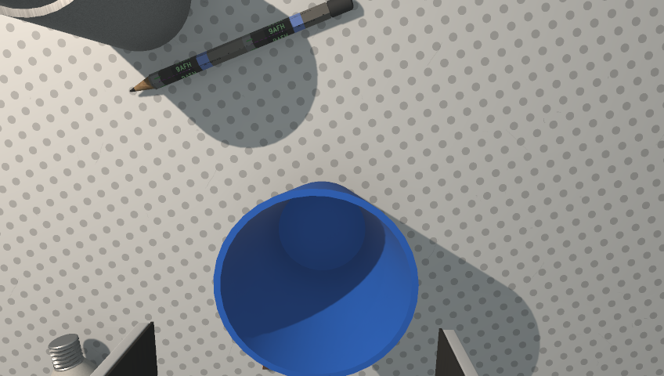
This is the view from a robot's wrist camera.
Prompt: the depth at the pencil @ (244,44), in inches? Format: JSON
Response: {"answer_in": 8.9}

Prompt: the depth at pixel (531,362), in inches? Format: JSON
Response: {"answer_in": 10.9}

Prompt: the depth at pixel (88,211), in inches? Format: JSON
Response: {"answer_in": 10.1}

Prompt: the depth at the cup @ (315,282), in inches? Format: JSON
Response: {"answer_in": 9.6}

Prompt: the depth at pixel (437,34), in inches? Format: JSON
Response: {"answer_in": 9.2}

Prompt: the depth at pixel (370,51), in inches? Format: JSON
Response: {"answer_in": 9.3}

